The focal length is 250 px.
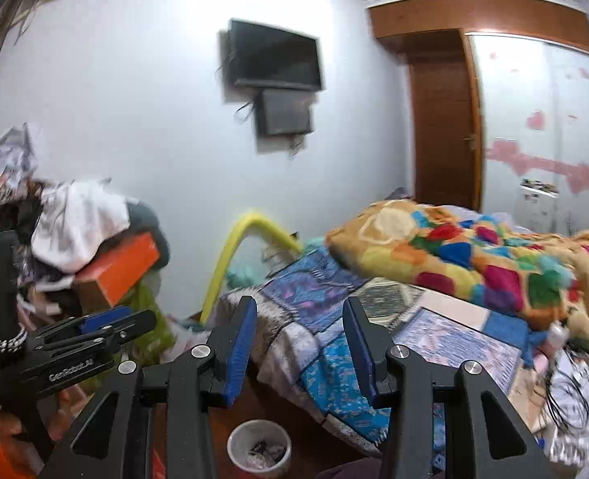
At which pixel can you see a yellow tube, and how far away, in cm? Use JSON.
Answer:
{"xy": [224, 259], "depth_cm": 135.3}

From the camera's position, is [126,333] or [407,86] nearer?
[126,333]

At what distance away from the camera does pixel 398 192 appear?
2.407 meters

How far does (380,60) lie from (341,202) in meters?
1.734

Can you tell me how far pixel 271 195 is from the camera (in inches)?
60.63

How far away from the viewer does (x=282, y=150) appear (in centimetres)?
152.9

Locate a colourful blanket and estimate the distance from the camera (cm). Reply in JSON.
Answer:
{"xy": [480, 266], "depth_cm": 65.0}

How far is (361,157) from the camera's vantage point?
7.048ft

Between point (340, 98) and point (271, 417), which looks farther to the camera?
point (340, 98)

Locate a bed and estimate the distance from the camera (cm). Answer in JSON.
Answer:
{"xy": [454, 343], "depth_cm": 47.4}

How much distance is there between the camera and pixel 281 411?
32.19 inches

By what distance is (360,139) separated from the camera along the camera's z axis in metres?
2.088

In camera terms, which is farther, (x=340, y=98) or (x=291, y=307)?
(x=340, y=98)

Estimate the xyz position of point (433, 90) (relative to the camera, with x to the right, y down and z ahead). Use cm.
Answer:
(163.3, -176.1, 225.4)

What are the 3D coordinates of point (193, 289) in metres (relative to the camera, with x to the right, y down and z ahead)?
(-0.556, 0.274, 1.289)

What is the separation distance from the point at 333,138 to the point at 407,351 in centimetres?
196.0

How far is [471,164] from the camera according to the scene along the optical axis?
2250mm

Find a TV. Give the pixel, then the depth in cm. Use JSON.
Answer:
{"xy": [276, 57], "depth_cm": 121.4}

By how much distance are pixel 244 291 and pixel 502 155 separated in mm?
2304

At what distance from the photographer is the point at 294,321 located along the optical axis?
0.612 m

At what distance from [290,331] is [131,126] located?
108.8 centimetres
